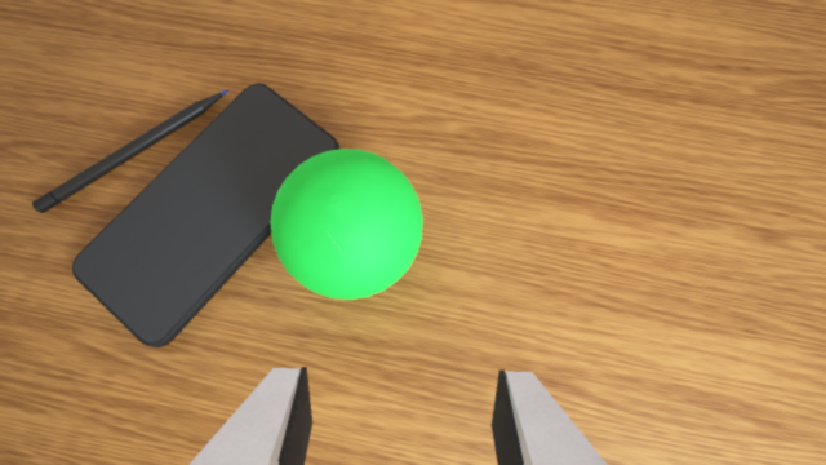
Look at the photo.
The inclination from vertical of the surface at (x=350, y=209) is 79 deg.
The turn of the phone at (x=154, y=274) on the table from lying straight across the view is 50 deg.
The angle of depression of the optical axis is 74 deg.
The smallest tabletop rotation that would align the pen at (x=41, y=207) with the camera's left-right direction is 36 deg.
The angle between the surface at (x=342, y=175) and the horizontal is 21 deg.
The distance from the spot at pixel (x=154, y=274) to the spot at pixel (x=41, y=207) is 7.7 centimetres.
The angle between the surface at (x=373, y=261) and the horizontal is 52 deg.
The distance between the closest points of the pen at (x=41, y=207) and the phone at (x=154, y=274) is 0.8 centimetres.
